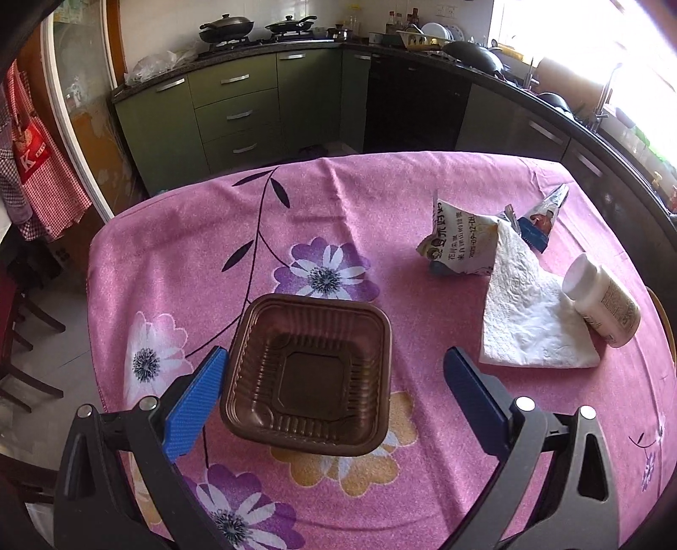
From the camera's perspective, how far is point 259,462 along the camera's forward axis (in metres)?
0.097

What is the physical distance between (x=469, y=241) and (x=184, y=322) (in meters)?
0.180

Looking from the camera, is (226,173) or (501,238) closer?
(501,238)

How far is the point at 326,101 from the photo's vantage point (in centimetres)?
129.1

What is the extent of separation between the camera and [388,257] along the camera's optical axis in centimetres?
17.0

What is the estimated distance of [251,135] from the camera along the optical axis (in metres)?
1.253

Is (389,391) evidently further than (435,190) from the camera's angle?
No

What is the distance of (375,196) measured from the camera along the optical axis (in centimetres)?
19.3

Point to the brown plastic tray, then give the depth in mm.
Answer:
(306,374), 126 mm

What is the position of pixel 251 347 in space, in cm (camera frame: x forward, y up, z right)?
(11.4, -3.3, -3.9)

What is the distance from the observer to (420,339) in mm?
138

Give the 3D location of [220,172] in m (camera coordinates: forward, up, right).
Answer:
(1.323, 0.609, -0.673)

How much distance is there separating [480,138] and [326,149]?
1059 mm

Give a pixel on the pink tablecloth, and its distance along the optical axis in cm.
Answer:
(381, 203), 19.3 cm

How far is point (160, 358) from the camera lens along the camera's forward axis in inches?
4.87

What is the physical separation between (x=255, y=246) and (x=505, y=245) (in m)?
0.160

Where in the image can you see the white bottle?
(603, 298)

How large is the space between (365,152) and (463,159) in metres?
1.334

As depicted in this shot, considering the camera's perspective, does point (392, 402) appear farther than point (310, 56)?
No

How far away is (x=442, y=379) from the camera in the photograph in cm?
12.4
